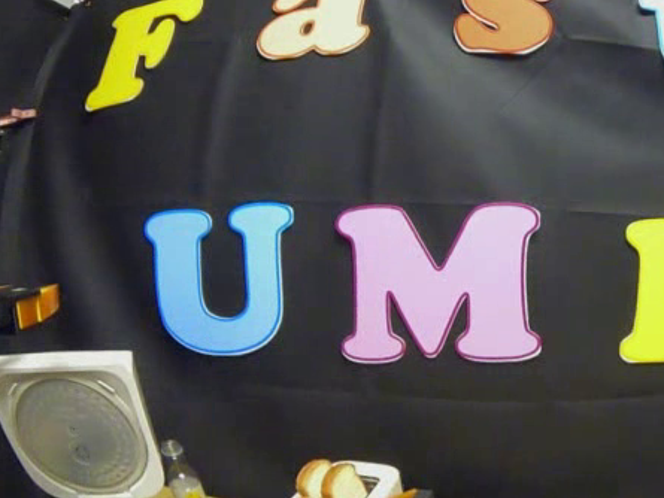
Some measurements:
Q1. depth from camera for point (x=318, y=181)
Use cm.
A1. Approximately 89.3 cm

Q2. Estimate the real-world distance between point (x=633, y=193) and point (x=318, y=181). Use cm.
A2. Approximately 58.4 cm

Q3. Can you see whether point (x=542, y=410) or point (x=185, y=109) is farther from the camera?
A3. Point (x=185, y=109)

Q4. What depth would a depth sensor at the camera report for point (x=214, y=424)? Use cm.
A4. Approximately 91.6 cm

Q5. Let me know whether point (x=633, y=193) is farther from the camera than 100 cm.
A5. No

